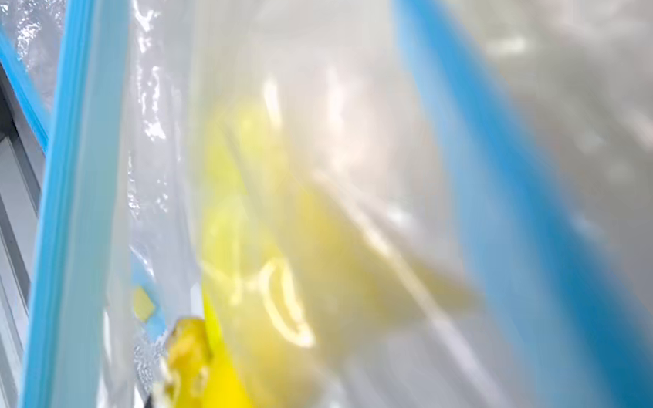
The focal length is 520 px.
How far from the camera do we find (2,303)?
28.4 cm

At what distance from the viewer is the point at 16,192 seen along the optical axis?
296 mm

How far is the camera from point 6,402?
272mm

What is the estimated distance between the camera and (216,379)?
0.084 meters
